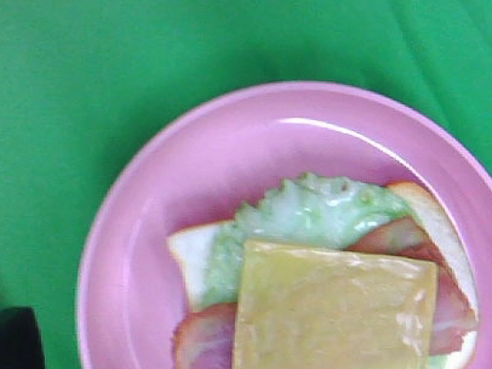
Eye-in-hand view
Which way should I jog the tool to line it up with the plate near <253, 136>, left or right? left
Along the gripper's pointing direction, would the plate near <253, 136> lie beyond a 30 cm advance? no
